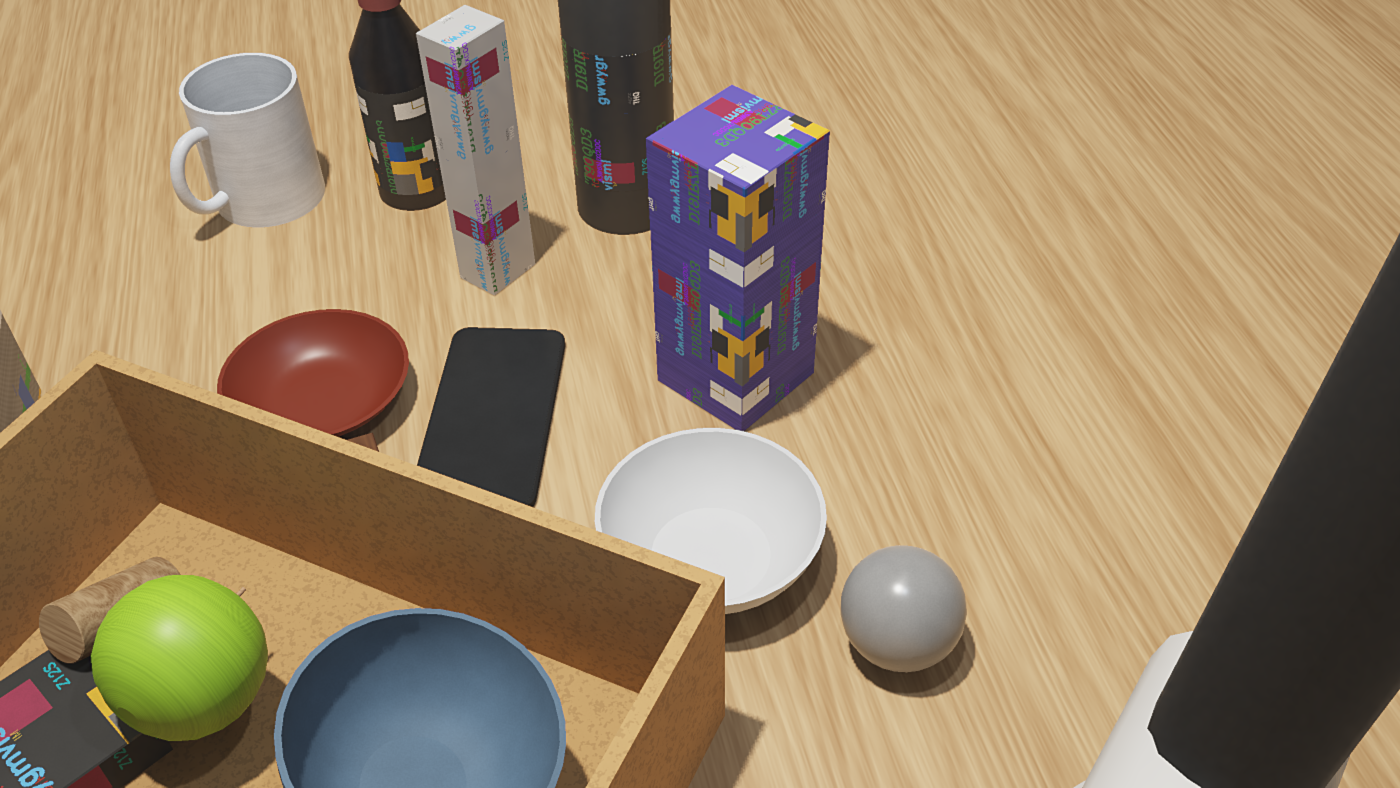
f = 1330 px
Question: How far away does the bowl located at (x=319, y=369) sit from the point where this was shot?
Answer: 35.0 inches from the camera.

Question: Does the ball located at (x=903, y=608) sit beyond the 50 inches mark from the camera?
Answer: No.

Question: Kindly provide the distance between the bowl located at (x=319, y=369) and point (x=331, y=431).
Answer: They're about 3.4 inches apart.

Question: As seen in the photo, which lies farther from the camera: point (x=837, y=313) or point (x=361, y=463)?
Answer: Point (x=837, y=313) sits farther back.

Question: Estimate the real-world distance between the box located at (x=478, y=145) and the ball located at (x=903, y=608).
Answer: 16.1 inches

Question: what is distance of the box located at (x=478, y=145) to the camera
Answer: 33.9 inches or so.

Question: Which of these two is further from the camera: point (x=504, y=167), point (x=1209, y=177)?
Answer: Point (x=1209, y=177) is more distant.

